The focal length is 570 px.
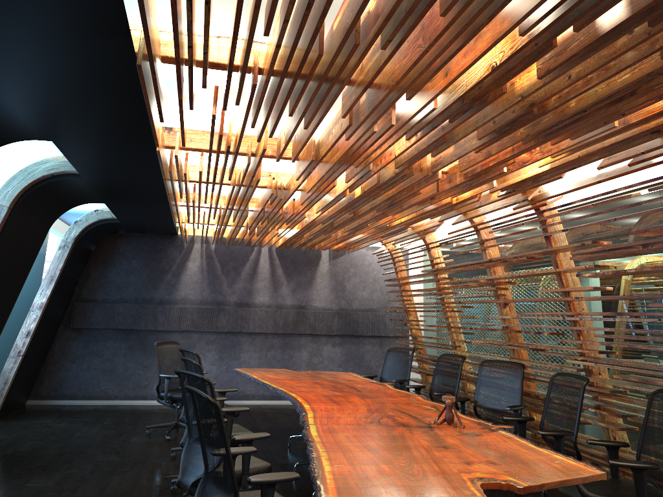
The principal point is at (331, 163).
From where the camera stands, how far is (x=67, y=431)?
25.6ft

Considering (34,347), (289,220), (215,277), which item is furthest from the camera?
(215,277)

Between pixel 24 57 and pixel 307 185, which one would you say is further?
pixel 307 185

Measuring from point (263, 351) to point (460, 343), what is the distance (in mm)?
4166

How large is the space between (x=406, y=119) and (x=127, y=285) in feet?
28.0

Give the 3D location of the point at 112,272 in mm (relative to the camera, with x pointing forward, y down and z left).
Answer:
(10618, 2035, 4098)

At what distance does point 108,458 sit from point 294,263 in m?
5.44

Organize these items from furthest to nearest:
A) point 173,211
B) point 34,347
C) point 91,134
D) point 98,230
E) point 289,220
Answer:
point 98,230 → point 34,347 → point 289,220 → point 173,211 → point 91,134

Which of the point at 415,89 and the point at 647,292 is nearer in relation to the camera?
the point at 415,89

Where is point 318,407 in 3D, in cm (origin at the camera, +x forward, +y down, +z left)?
(538, 231, 12)

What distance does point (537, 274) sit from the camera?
582 cm

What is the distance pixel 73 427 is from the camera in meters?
8.08

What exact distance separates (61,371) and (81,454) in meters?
3.90

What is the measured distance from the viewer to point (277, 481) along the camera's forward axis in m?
3.05

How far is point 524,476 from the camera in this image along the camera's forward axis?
3.22m

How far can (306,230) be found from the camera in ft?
29.1

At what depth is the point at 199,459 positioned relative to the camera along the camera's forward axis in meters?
4.12

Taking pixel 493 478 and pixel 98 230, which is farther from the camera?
pixel 98 230

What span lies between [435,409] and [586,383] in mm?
1444

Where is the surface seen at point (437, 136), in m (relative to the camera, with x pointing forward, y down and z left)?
(4.09, -0.20, -0.76)

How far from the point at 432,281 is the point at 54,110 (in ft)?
19.8

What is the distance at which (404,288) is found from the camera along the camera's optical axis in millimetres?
10112

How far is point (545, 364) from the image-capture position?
5.91m
